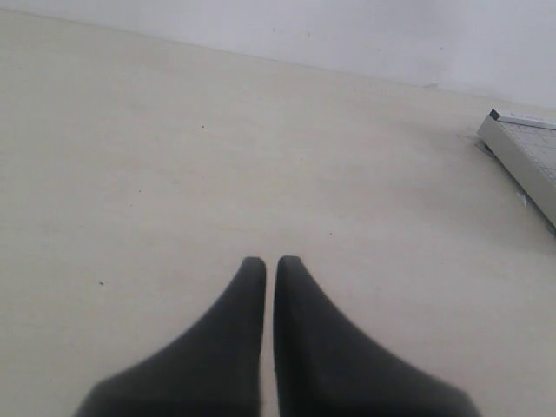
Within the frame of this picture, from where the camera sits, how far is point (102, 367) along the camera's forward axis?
0.25 m

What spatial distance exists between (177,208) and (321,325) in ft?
0.96

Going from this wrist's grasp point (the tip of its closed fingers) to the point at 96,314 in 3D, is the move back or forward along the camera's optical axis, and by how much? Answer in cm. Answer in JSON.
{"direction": "forward", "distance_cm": 15.1}

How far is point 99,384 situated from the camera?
0.24 m

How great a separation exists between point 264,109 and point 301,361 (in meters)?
0.47

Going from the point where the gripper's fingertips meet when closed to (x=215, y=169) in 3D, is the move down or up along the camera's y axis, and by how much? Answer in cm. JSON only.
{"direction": "up", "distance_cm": 5.0}

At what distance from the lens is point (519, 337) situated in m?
0.33

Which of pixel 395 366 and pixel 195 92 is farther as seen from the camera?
pixel 195 92

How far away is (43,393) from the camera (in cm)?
22.9

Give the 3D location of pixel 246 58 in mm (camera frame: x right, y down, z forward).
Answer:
(-44, -193, 634)

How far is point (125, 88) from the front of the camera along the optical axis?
492 mm

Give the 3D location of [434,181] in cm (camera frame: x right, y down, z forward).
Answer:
(17.6, -0.9, 47.7)

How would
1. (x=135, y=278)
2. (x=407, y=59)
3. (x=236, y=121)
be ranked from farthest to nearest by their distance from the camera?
(x=407, y=59), (x=236, y=121), (x=135, y=278)

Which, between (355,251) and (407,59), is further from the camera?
(407,59)

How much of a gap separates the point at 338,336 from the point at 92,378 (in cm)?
21.5

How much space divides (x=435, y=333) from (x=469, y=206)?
0.18 metres

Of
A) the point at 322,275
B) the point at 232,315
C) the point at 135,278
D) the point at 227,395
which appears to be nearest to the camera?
the point at 227,395

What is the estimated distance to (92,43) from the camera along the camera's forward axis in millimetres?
556

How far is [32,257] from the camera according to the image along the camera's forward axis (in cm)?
29.2

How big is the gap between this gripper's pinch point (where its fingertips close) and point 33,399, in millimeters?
184

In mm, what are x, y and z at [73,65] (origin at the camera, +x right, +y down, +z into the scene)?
(-236, -143, 502)

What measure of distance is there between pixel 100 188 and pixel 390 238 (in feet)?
0.83

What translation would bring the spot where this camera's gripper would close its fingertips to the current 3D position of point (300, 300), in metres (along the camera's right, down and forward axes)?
(0.003, -0.009, -0.030)

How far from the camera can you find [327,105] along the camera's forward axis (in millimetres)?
571

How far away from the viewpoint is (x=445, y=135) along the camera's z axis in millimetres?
572

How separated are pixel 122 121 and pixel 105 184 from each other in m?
0.10

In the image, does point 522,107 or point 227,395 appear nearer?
point 227,395
